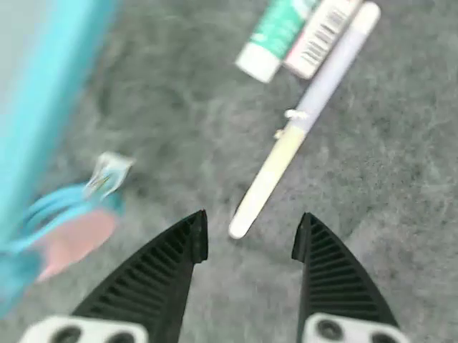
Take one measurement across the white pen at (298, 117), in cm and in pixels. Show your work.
Real size ≈ 1.6 cm
Opposite edges: (288, 111), (312, 126)
Size in pixels = √((312 − 288)² + (126 − 111)²) = 28 px
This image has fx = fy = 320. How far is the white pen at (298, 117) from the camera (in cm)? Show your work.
Depth = focal length × real size ÷ size in pixels = 320 × 1.6 ÷ 28 = 18.3 cm
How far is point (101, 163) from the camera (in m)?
0.19
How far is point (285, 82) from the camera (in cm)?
18.1
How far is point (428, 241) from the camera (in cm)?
19.9
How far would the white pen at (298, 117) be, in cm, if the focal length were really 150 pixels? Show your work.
Depth = focal length × real size ÷ size in pixels = 150 × 1.6 ÷ 28 = 8.6 cm
